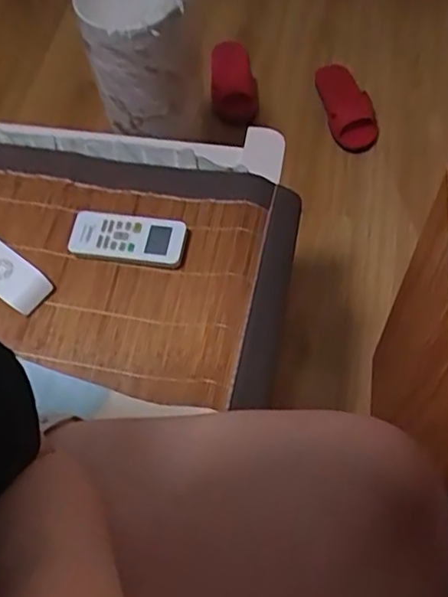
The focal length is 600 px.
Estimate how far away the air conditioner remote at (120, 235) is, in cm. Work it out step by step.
Edge pixels: (71, 231), (184, 245)
Real size across the line of sight ≈ 12.7 cm
Apparent size = √((184 − 71)² + (245 − 231)²) = 114 px
Depth = focal length × real size ÷ apparent size = 600 × 12.7 ÷ 114 = 66.8 cm
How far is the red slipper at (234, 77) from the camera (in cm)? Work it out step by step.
Edge pixels: (235, 41), (235, 124)
Real size across the line of sight ≈ 17.9 cm
Apparent size = 124 − 41 = 83 px
Depth = focal length × real size ÷ apparent size = 600 × 17.9 ÷ 83 = 129.4 cm
